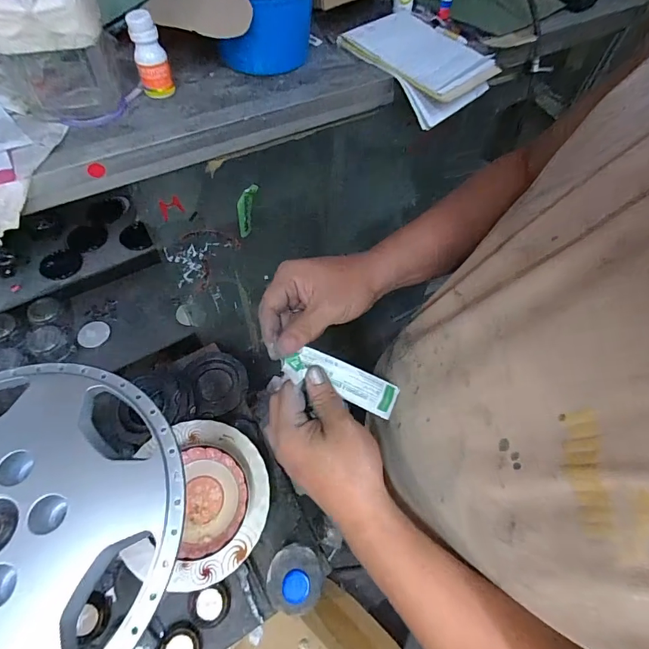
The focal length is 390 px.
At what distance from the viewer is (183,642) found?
0.612 meters

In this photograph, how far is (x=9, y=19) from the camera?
38.4cm

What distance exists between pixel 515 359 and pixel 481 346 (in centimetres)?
2.9

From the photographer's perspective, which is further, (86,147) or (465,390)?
(86,147)

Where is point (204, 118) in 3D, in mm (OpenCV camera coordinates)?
(-161, -278, 517)

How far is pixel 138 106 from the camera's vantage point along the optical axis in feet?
1.712

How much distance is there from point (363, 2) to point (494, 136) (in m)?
0.479

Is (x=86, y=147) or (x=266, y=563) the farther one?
(x=266, y=563)

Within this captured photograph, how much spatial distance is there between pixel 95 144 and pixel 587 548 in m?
0.598

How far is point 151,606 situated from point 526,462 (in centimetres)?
38.5

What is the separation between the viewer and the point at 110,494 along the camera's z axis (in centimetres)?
57.3

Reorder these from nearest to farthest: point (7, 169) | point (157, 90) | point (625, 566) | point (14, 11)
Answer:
1. point (625, 566)
2. point (14, 11)
3. point (7, 169)
4. point (157, 90)

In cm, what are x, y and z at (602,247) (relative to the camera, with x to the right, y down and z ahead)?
(14.7, -4.1, 20.8)

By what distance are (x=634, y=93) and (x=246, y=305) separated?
0.734 meters

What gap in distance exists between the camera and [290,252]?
0.874 m

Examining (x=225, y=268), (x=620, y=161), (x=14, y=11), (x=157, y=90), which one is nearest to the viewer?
(x=620, y=161)

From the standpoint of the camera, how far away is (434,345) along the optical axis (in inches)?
13.03

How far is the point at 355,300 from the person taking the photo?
0.360 m

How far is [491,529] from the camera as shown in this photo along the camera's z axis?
271mm

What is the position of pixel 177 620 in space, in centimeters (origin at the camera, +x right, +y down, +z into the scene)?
(-23.2, 46.4, 64.0)

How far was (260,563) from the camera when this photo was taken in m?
0.687

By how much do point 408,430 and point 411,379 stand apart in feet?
0.142
